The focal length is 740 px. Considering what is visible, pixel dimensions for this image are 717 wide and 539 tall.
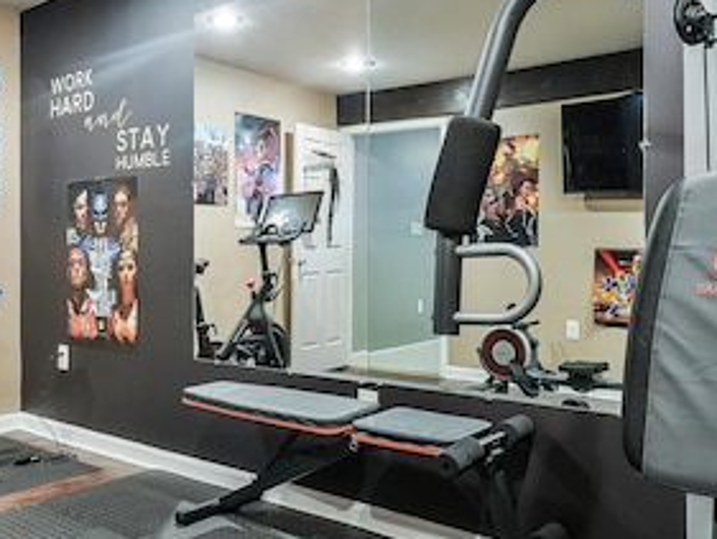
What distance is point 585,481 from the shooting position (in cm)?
245

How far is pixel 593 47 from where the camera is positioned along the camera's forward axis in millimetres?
2677

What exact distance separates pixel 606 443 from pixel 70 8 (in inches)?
136

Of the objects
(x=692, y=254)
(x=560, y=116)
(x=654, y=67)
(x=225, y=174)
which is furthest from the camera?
(x=225, y=174)

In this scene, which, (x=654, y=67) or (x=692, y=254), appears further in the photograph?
(x=654, y=67)

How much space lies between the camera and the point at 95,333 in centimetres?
385

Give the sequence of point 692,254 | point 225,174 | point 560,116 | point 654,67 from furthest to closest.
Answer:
point 225,174 > point 560,116 > point 654,67 > point 692,254

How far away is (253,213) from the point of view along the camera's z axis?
3460 millimetres

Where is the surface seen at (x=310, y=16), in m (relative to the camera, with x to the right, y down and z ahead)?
(-0.23, -1.09, 3.23)

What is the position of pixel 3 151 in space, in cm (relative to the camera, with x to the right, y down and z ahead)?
(-210, -69, 411)

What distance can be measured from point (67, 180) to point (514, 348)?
103 inches

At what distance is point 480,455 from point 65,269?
9.02 ft

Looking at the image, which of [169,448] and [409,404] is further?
[169,448]

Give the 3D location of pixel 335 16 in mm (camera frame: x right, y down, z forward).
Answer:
(-114, -1065, 3173)

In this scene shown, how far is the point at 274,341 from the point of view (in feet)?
10.9

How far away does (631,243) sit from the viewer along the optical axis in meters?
2.61

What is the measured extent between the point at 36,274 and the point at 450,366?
2595 mm

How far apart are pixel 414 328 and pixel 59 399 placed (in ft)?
7.31

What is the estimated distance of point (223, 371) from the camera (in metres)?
3.42

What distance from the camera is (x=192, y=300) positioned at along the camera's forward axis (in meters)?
3.53

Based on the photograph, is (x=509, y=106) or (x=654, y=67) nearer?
(x=654, y=67)

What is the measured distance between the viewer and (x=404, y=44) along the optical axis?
3102 mm

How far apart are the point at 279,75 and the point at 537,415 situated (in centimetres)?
186
